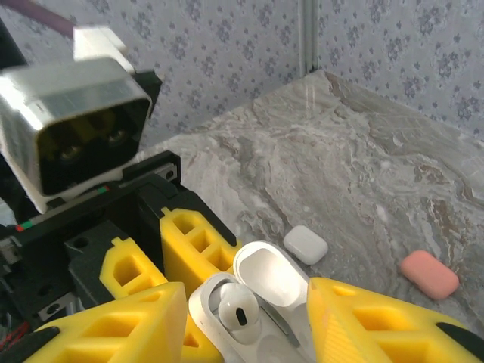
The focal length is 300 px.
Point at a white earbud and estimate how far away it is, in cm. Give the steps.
Position in the image: (239, 306)
Edge pixels: (240, 283), (240, 342)
Span in pixels = 342 - 283 = 59 px
Real span ≈ 2.1 cm
Distance from the camera = focal length × real span / span in pixels = 300 × 2.1 / 59 = 10.7 cm
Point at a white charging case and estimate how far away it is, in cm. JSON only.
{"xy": [265, 268], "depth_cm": 12.6}
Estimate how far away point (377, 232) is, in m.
0.430
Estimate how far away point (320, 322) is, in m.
0.081
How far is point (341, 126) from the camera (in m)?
0.617
